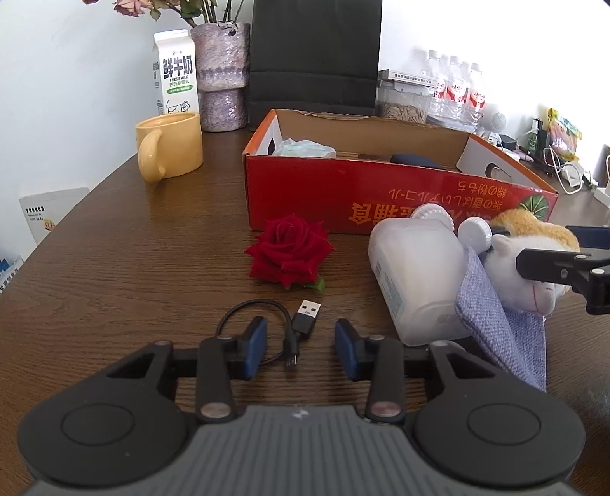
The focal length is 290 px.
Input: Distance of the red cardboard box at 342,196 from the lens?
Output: Approx. 9.1 inches
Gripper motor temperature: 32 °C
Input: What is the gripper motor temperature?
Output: The gripper motor temperature is 32 °C.
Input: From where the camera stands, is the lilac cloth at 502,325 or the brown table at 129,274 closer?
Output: The lilac cloth
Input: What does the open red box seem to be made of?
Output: Cardboard
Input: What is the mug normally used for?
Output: It is normally used for drinking beverages such as coffee or tea.
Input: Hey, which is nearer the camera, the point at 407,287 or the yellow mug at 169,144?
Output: The point at 407,287
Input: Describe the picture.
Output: A black gripper faces a brown table holding a red rose, a short USB cable, a yellow mug, a white bottle, a purple cloth, a plush toy and an open red box.
